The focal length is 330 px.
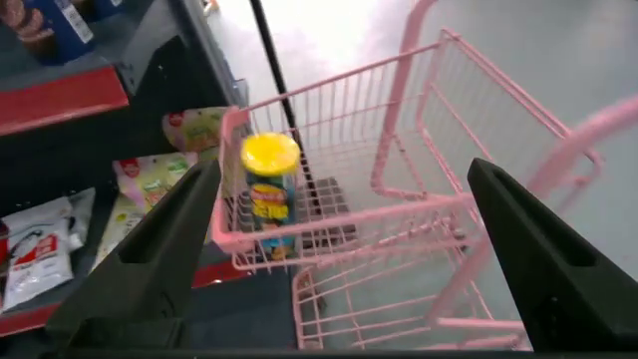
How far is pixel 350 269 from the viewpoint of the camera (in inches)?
45.23

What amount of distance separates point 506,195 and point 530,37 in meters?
2.505

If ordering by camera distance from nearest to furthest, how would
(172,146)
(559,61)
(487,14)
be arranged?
(172,146) → (559,61) → (487,14)

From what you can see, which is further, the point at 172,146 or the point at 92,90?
the point at 172,146

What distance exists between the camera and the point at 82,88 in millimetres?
348

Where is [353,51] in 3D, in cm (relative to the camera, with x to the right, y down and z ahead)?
(23.9, -87.0, 220.9)

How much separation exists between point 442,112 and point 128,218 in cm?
144.3

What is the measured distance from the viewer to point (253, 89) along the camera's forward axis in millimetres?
2060

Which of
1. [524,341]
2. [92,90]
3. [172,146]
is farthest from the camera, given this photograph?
[524,341]

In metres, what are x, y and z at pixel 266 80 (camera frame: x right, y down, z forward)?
(-0.330, -0.642, 2.104)

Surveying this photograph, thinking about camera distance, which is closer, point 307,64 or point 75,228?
point 75,228

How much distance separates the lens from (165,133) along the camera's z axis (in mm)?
708

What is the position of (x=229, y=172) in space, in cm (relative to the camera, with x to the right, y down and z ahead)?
(-14.9, -1.3, 55.5)

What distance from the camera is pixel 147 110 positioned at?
27.82 inches

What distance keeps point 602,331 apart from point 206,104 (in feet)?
2.446

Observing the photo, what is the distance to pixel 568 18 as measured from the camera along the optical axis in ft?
6.914

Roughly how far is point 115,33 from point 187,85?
0.959 ft

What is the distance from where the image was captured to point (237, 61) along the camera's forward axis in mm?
2298

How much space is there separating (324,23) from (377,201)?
176.2 cm

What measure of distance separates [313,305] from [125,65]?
35.08 inches

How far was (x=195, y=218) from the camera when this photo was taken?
0.332 feet

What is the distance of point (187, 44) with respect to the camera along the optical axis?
2.027ft

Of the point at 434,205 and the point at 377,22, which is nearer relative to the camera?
the point at 434,205
